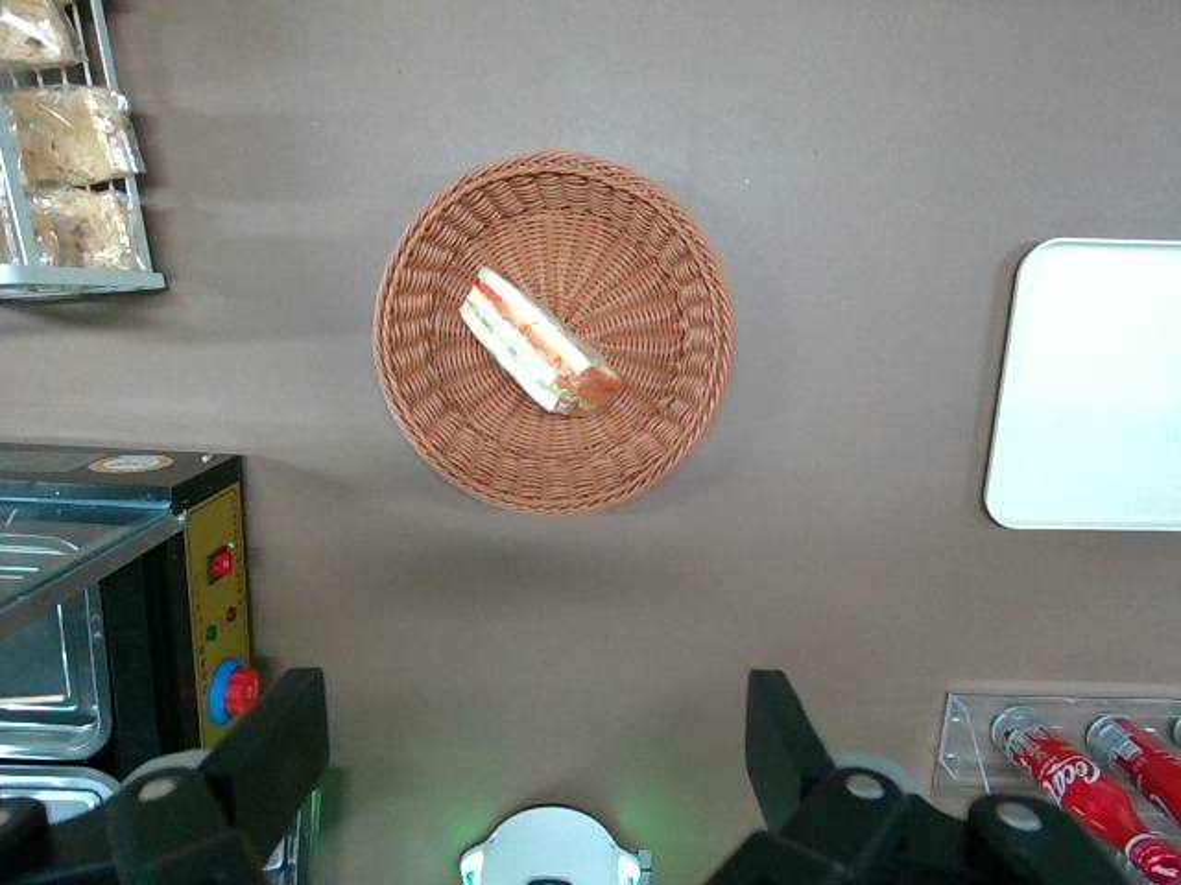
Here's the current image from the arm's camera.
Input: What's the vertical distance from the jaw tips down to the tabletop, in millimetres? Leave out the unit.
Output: 497
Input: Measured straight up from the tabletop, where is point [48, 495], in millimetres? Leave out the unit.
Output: 122
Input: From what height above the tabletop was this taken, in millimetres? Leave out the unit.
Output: 645
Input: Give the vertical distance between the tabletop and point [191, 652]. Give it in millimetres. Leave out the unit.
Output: 118
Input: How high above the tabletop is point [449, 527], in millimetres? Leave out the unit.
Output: 0
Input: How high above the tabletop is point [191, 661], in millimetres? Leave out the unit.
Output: 119
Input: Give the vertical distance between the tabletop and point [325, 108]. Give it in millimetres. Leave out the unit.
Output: 0
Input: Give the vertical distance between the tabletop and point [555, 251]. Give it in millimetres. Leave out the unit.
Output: 16
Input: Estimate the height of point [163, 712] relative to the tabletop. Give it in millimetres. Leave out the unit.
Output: 137
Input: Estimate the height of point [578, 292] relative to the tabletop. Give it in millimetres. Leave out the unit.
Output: 17
